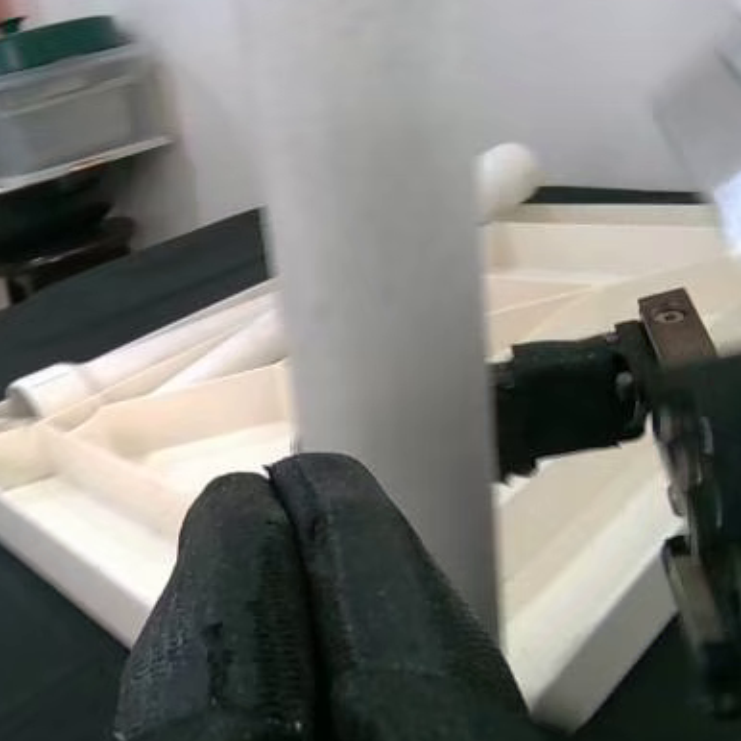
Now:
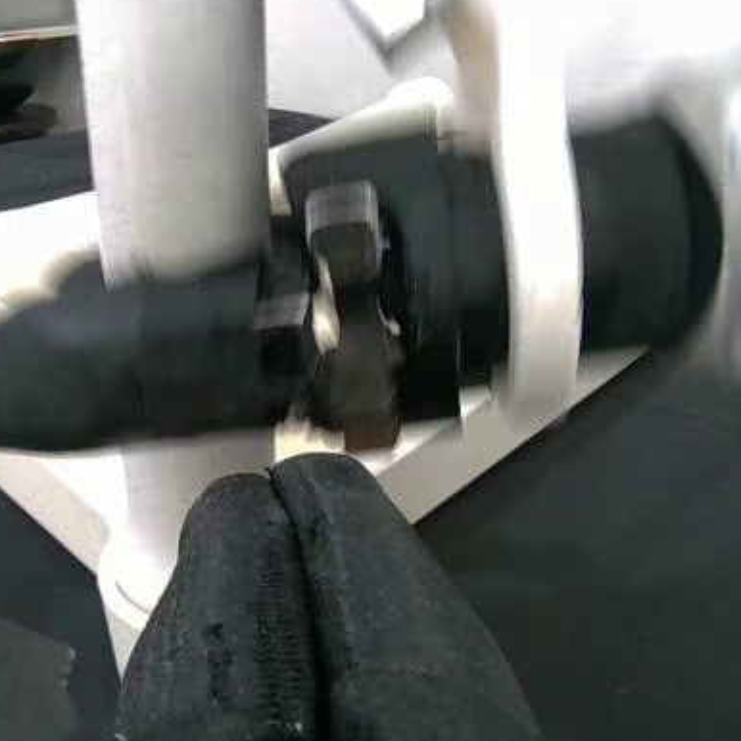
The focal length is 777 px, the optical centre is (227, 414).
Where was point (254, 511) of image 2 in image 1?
on the gripper
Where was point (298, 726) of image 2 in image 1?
on the gripper
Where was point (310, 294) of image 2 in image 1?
moved
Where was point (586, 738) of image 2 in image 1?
out of view
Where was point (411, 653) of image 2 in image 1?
on the gripper
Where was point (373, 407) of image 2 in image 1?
moved
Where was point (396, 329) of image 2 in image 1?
moved
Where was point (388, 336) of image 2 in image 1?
moved
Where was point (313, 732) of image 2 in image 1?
on the gripper
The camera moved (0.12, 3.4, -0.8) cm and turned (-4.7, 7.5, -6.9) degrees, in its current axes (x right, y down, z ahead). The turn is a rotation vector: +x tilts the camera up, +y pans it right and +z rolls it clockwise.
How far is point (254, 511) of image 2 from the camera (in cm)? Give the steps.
In image 1: it moves with the camera, so can't triangulate
Estimated depth ~ 8.1 cm
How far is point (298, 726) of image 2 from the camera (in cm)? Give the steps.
In image 1: it moves with the camera, so can't triangulate
Estimated depth ~ 5.8 cm
